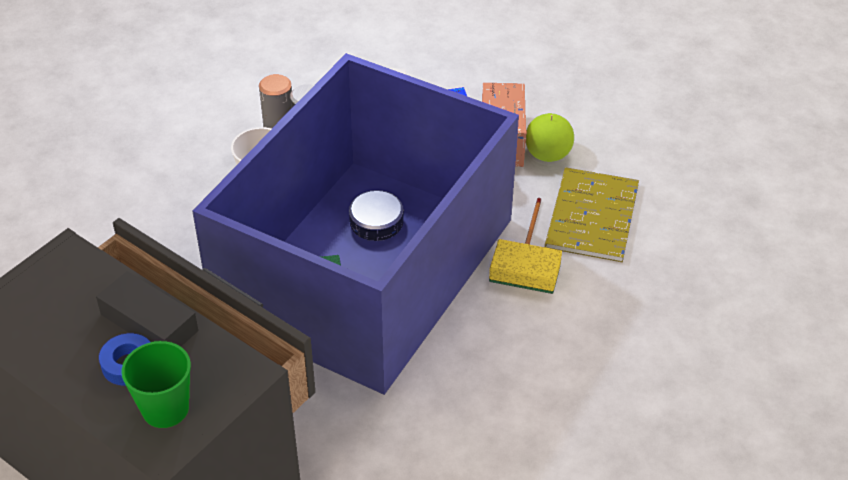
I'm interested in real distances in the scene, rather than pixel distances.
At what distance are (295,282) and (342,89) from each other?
0.40 metres

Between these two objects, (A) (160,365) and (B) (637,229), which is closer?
(A) (160,365)

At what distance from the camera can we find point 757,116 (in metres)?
2.25

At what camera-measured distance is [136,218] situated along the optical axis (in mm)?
2071

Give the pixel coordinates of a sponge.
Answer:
(525, 266)

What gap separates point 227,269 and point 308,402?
219mm

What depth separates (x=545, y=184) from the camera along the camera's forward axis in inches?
83.85

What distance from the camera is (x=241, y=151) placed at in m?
2.10

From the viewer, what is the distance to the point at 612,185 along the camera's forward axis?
211.2cm

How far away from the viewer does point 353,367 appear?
5.981 feet

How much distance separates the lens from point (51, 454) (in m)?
1.59

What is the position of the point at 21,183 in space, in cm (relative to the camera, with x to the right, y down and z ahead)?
(-66.0, -9.3, 212.7)

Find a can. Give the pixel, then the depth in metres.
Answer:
[376,216], 2.023 metres

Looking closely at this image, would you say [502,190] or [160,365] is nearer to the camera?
[160,365]

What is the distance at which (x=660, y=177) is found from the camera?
84.34 inches

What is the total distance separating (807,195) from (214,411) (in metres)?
1.11

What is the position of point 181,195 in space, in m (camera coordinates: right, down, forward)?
(-0.394, -0.072, 2.109)

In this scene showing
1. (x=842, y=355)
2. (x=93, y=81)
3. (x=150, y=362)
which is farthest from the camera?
(x=93, y=81)

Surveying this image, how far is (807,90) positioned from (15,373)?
4.794 ft
